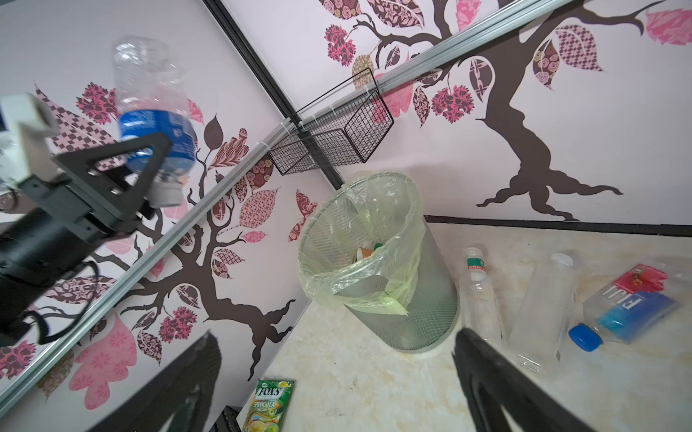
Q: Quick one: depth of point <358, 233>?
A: Roughly 60.4 centimeters.
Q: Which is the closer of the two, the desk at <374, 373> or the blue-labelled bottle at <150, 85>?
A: The blue-labelled bottle.
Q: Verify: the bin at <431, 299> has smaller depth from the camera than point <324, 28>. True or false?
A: True.
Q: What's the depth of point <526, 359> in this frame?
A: Roughly 36.8 centimeters.
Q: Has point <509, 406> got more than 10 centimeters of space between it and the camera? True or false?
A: False.
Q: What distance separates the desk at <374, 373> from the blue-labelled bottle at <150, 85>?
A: Roughly 60.4 centimeters.
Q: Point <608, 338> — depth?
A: Roughly 36.8 centimeters.
